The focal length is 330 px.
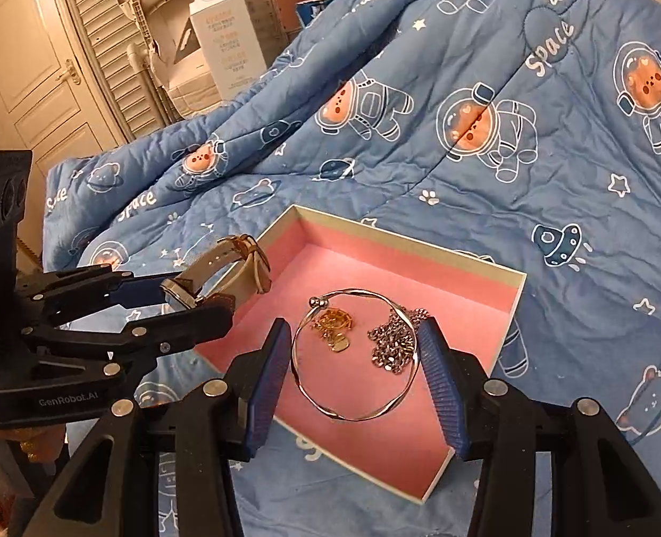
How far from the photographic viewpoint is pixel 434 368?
0.321 ft

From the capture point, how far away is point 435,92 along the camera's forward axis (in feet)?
0.90

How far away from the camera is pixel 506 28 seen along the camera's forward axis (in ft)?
0.67

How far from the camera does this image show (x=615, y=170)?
0.21m

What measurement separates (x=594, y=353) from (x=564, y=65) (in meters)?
0.26

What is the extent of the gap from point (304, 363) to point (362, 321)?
55 millimetres

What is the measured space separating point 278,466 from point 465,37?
1.251ft

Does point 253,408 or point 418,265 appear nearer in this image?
point 253,408

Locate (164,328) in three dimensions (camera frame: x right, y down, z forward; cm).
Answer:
(-7.5, 2.8, 13.3)

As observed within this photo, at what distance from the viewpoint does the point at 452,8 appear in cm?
21.8

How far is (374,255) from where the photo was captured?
0.27 m

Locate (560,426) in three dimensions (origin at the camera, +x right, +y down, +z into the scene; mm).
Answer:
(58, 43, 62)

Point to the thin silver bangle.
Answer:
(354, 355)

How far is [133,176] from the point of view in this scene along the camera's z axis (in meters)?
0.38

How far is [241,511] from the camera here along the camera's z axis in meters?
0.17

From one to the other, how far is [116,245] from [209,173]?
16.1cm

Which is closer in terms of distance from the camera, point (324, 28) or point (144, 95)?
point (324, 28)

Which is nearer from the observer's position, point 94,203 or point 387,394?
point 387,394
